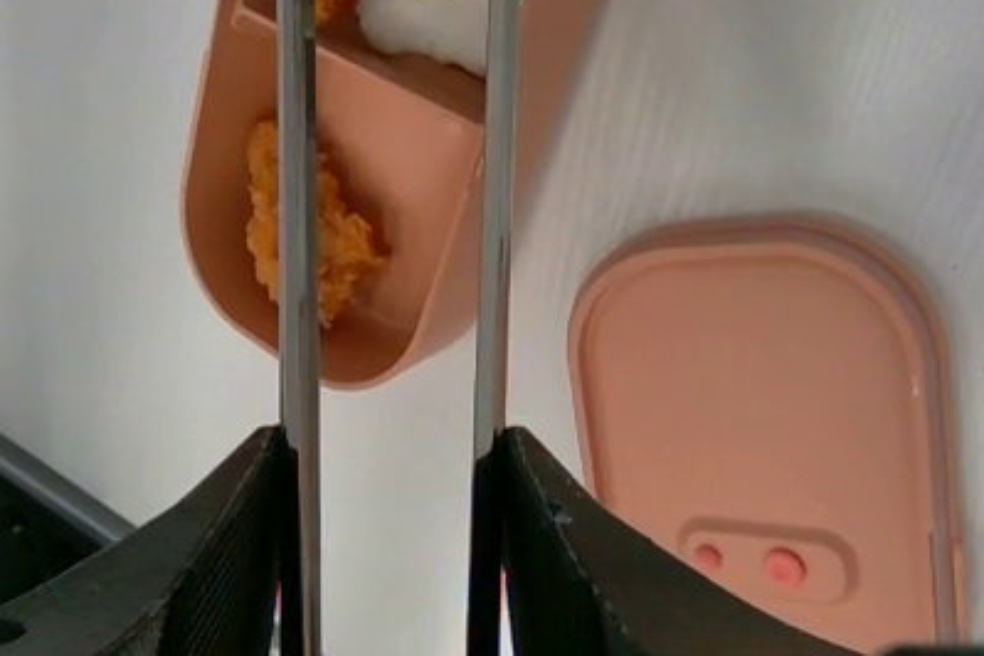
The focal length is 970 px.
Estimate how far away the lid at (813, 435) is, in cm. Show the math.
Physical span ~ 10.0 cm
Endpoints: (582, 454), (948, 425)
Apparent span = sqrt((948 - 582)**2 + (454 - 425)**2) = 367 px
Depth = focal length * physical span / apparent span = 970 * 10.0 / 367 = 26.4 cm
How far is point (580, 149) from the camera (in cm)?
27.7
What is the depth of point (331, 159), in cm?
32.3
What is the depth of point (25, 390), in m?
0.480
